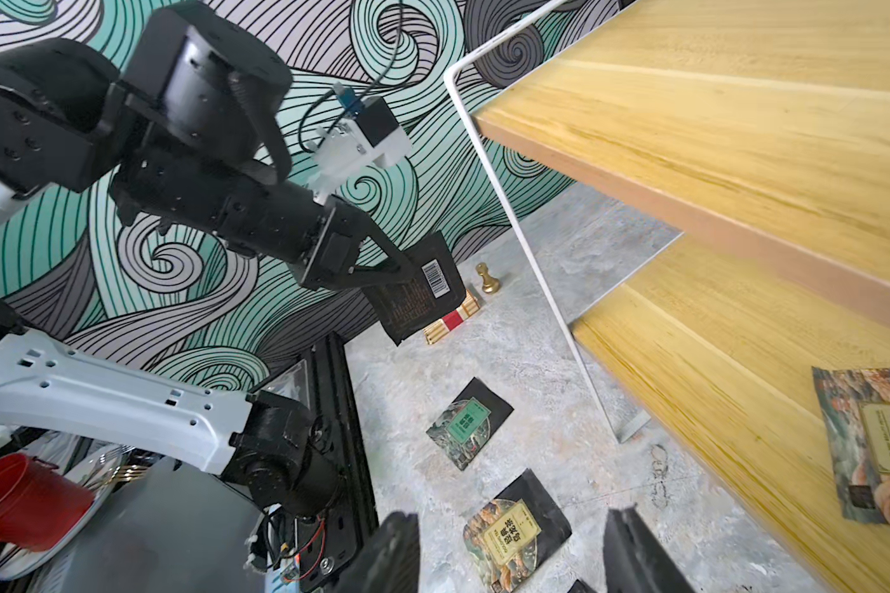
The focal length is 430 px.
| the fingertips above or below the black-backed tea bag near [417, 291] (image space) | below |
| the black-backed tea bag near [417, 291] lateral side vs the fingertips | left |
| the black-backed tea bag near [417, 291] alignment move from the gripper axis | left 8 centimetres; down 9 centimetres |
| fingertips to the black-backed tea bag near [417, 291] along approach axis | 30 centimetres |
